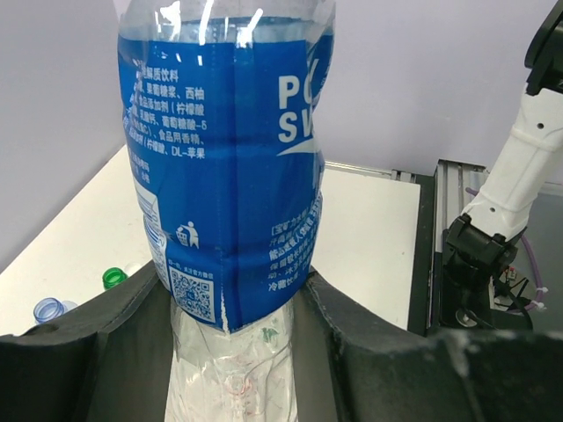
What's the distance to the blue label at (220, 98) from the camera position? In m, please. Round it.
It's about 0.07 metres away.
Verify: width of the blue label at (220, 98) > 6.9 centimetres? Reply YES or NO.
NO
